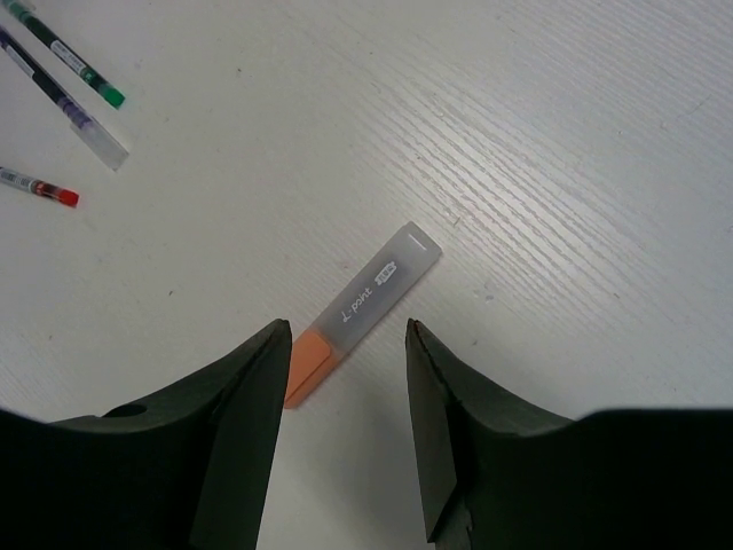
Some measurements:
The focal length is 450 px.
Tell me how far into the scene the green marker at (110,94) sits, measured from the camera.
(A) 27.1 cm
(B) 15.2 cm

A

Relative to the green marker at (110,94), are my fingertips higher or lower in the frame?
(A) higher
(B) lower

B

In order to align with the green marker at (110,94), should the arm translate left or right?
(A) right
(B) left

B

